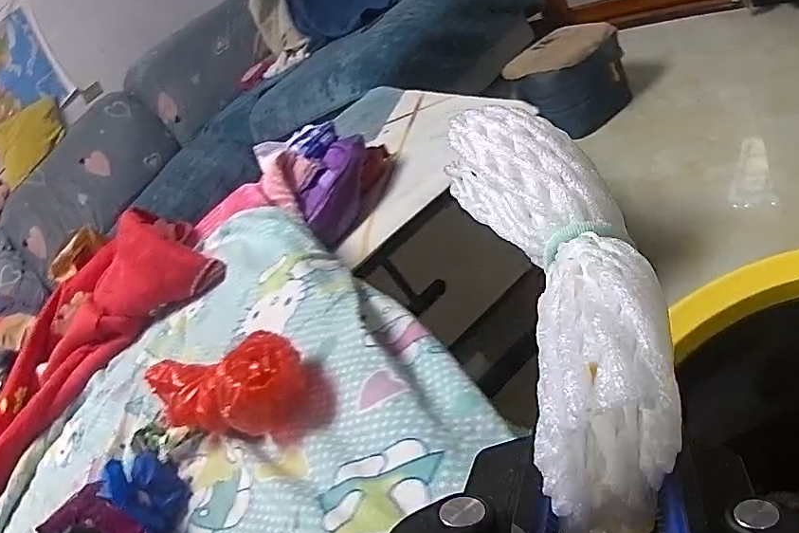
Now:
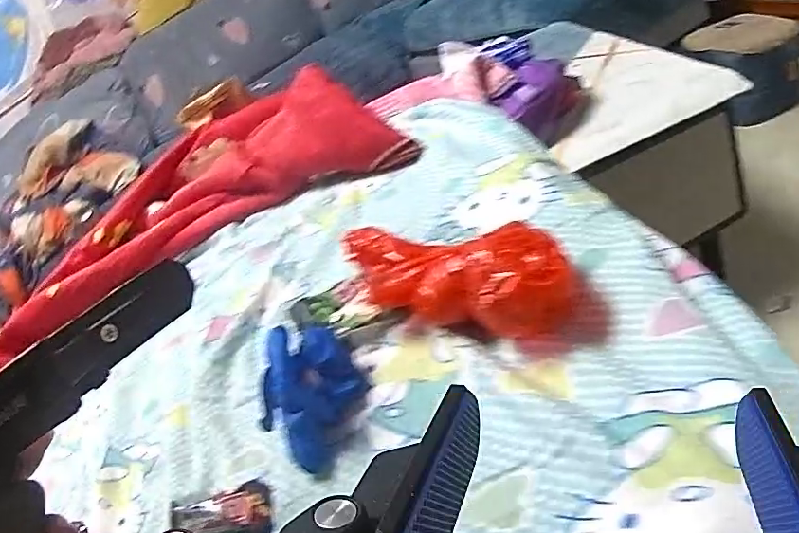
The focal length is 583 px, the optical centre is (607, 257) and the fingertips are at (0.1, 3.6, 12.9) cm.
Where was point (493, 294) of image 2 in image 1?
[228, 405]
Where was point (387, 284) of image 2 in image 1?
[176, 408]
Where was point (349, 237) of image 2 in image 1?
[149, 373]
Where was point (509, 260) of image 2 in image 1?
[240, 372]
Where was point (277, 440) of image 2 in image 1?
out of view
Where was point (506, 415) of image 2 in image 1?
[266, 500]
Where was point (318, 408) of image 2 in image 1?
[154, 521]
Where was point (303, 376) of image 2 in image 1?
[138, 498]
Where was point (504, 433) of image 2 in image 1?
[267, 515]
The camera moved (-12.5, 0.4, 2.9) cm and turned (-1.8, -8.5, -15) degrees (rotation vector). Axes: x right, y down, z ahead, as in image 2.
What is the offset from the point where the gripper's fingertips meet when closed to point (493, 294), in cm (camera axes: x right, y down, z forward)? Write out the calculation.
Match in image 1: (228, 405)
Lens distortion: too large to triangulate
Estimated depth ≈ 26.3 cm
Right of the camera = (x - centre x) · depth / focal length = (493 - 607) · 26.3 / 583 = -5.1 cm
Down from the camera = (y - centre y) · depth / focal length = (294 - 257) · 26.3 / 583 = 1.7 cm
Offset = (right, down, depth) - fingertips = (-5.1, 1.7, 26.3) - (0.1, 3.6, 12.9) = (-5.2, -1.9, 13.4) cm
Between the fingers? no
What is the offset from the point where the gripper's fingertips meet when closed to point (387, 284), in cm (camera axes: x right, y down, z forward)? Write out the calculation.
Match in image 1: (176, 408)
Lens distortion: too large to triangulate
Estimated depth ≈ 30.2 cm
Right of the camera ≈ -12.0 cm
Down from the camera ≈ 1.4 cm
Offset = (right, down, depth) - fingertips = (-12.0, 1.4, 30.2) - (0.1, 3.6, 12.9) = (-12.1, -2.2, 17.3) cm
Between the fingers? no
